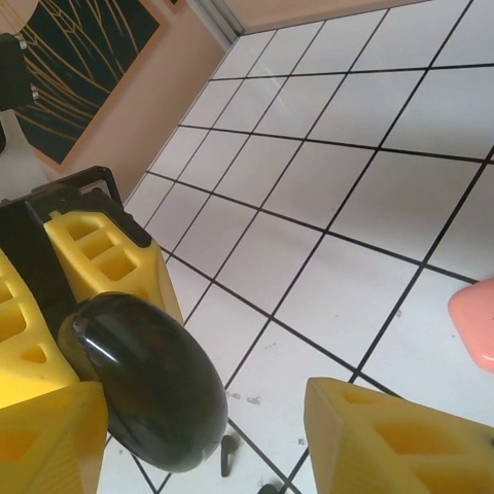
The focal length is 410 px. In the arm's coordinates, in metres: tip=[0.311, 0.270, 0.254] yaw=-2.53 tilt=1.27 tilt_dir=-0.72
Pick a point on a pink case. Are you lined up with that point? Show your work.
Pink case: at (490, 324)
Going straight down, the gripper lands at: (206, 401)
Offset right in the picture ~ 0.060 m
Offset up in the picture ~ 0.096 m
Picture right, in the arm's axes = (cos(yaw), sin(yaw)) = (cos(-2.53), sin(-2.53)) = (-0.819, -0.574)
Picture up, in the arm's axes = (-sin(yaw), cos(yaw)) = (0.574, -0.819)
Move = offset right * picture right + offset up * picture up = 0.060 * (-0.819, -0.574) + 0.096 * (0.574, -0.819) = (0.006, -0.113) m
Goal = tip + move = (0.311, 0.270) + (0.006, -0.113) = (0.317, 0.157) m
Length of the move = sqrt(0.006**2 + (-0.113)**2) = 0.113 m
Lined up (within 0.02 m)? 0.113 >= 0.02, so no
